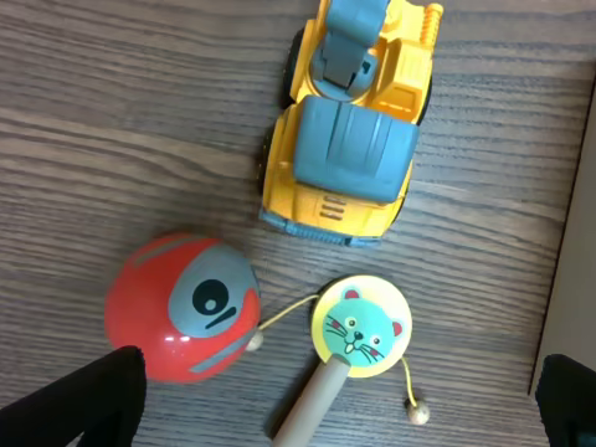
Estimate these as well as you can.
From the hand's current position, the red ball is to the left.
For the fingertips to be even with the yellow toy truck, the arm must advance 2.4 inches.
